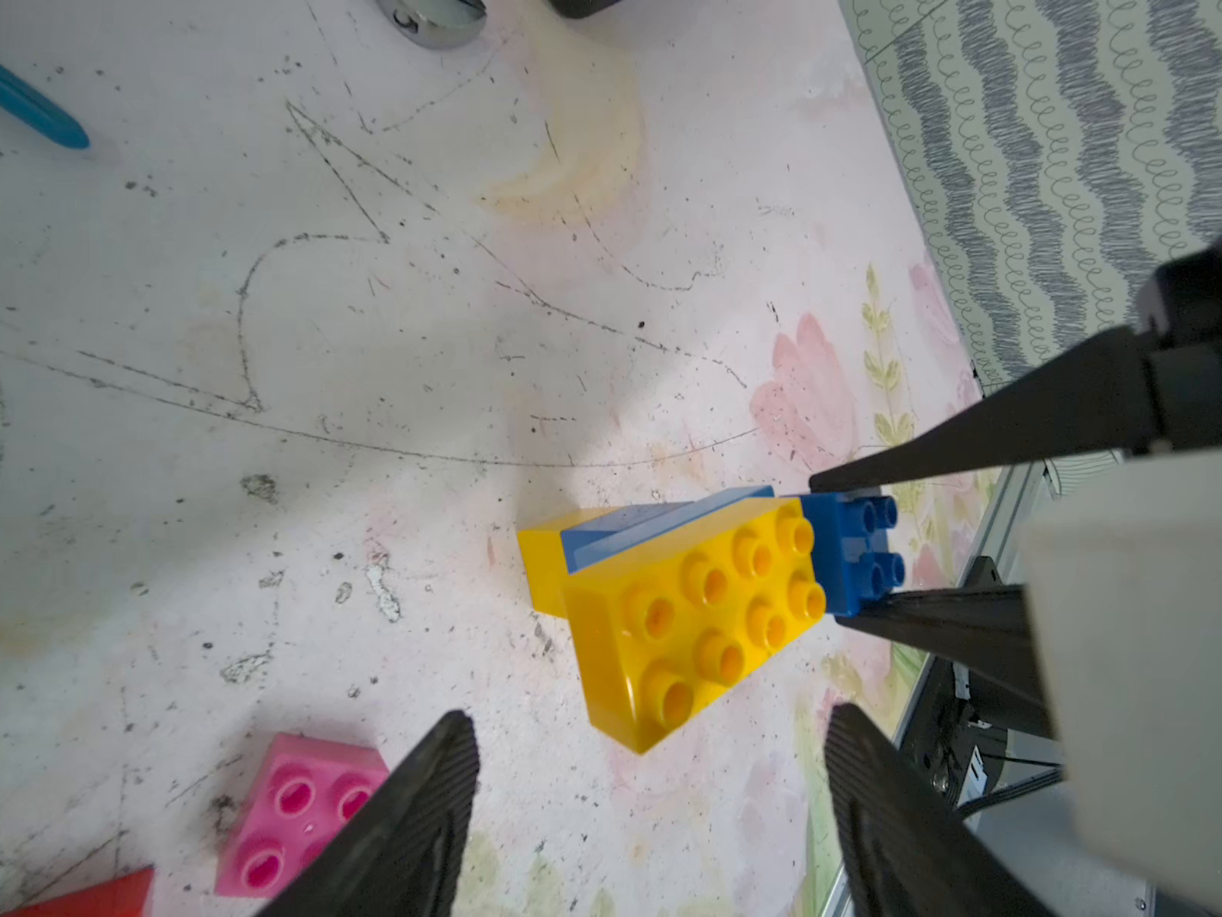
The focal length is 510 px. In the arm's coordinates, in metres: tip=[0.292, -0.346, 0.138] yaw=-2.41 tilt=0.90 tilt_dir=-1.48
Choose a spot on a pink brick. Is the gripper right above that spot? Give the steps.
Pink brick: pixel (319, 778)
Spot straight below the gripper: (637, 730)
Gap right in the picture ~ -0.042 m
Gap up in the picture ~ -0.026 m
Picture right, in the arm's axes = (cos(yaw), sin(yaw)) = (cos(-2.41), sin(-2.41)) = (-0.744, -0.668)
Picture up, in the arm's axes = (-sin(yaw), cos(yaw)) = (0.668, -0.744)
Move = gap right * picture right + gap up * picture up = -0.042 * (-0.744, -0.668) + (-0.026) * (0.668, -0.744) = (0.014, 0.047) m
Target = tip + move = (0.292, -0.346) + (0.014, 0.047) = (0.306, -0.299) m
Distance to move = sqrt(0.014**2 + 0.047**2) = 0.049 m
Lined up (within 0.02 m)? 0.049 >= 0.02, so no
